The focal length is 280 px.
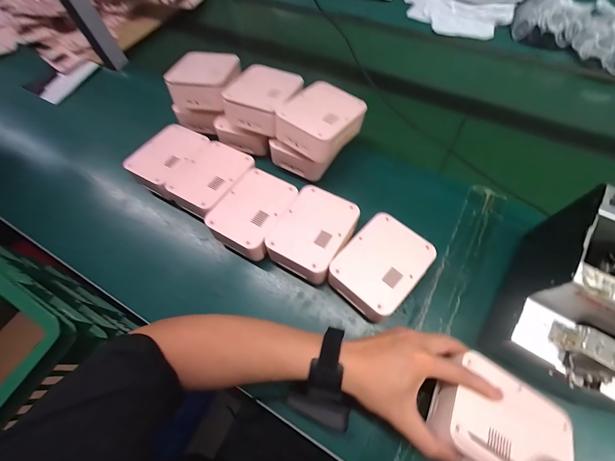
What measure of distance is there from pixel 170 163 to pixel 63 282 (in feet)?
1.508

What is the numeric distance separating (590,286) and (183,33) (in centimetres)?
108.5

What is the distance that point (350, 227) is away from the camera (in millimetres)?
401

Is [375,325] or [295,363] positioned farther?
[375,325]

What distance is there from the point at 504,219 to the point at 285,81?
1.378 feet

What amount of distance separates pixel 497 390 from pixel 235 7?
46.52 inches

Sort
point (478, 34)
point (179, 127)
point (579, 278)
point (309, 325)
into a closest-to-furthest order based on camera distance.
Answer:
point (579, 278)
point (309, 325)
point (179, 127)
point (478, 34)

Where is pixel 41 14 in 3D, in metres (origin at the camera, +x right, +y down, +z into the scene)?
(-0.735, -0.596, 0.764)

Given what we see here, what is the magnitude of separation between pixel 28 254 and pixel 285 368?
801 mm

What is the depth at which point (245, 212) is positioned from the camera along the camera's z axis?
41.7 centimetres

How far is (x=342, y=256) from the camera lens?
0.376 metres

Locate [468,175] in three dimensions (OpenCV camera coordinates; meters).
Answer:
(0.277, -0.095, 0.477)

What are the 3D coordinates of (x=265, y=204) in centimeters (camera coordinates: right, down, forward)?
(-6.5, -3.9, 42.3)

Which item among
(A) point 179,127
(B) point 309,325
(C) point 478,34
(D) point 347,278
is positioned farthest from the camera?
(C) point 478,34

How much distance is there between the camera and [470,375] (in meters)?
0.277

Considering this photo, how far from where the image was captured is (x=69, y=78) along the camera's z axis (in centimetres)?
69.7

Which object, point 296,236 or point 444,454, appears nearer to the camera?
point 444,454

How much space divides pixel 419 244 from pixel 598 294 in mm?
176

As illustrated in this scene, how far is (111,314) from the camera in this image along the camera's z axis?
1.978ft

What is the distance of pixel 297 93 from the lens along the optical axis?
443 mm

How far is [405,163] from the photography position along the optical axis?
0.508 meters

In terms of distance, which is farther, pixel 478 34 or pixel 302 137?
pixel 478 34

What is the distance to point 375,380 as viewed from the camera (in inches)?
10.77
